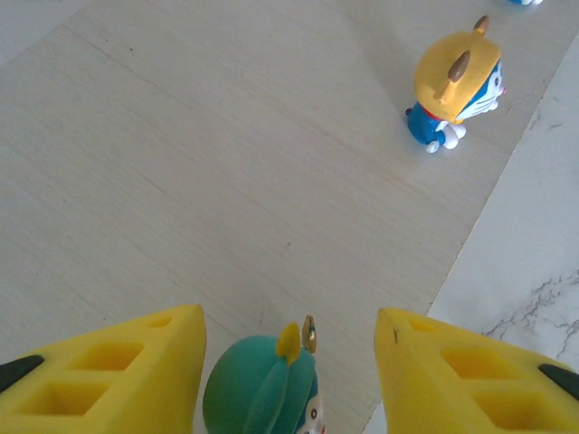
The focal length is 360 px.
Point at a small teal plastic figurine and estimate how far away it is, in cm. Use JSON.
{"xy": [262, 391], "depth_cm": 7.2}
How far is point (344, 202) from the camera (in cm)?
13.6
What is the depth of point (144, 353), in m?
0.067
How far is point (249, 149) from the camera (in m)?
0.142
